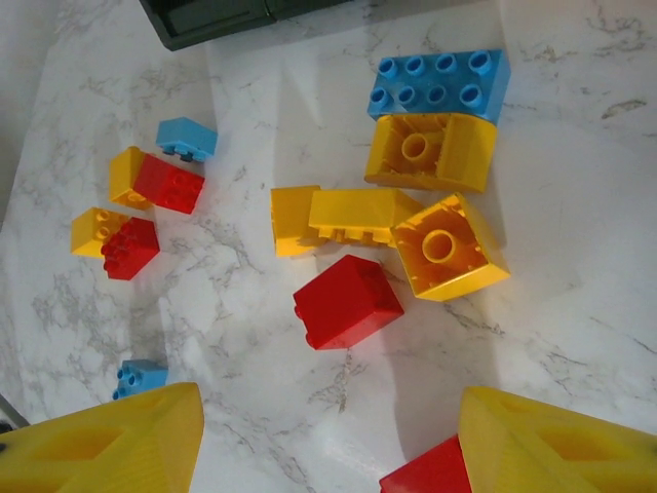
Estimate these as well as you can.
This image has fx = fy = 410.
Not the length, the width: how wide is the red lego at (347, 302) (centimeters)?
Roughly 4.7 cm.

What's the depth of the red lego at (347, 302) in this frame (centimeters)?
18.8 cm from the camera.

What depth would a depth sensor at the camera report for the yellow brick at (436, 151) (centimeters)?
The yellow brick at (436, 151) sits about 19.0 cm away.

